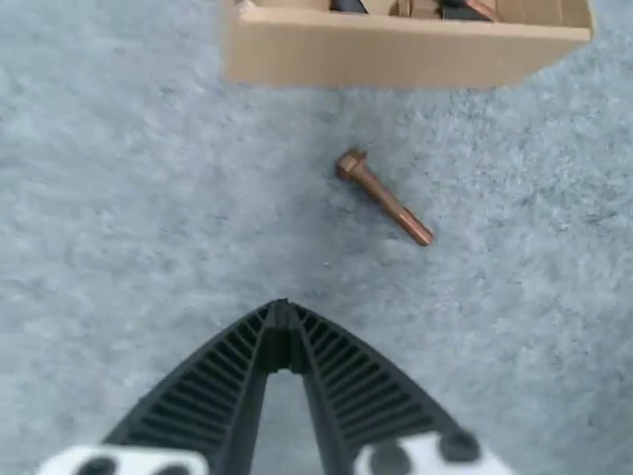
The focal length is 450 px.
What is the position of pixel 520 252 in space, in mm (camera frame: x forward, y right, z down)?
(292, 134, 10)

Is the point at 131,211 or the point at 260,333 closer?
the point at 260,333

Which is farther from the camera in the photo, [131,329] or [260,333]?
[131,329]

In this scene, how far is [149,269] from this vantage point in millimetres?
234

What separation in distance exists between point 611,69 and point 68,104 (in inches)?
14.11

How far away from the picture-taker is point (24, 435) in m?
0.214

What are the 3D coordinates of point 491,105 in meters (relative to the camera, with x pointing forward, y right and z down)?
(0.296, 0.116, -0.087)

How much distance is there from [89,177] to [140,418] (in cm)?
17.9

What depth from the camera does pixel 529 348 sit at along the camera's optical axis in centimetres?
28.9

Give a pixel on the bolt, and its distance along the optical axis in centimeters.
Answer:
[385, 198], 26.0 centimeters

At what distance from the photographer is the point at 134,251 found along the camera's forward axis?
0.233 metres

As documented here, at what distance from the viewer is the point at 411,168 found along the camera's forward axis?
277mm

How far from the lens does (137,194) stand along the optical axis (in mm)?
235

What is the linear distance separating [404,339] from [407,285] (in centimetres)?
3.3

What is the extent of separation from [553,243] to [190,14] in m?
0.267

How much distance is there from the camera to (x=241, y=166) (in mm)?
251

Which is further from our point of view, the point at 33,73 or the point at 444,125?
the point at 444,125

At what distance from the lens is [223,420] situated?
87mm
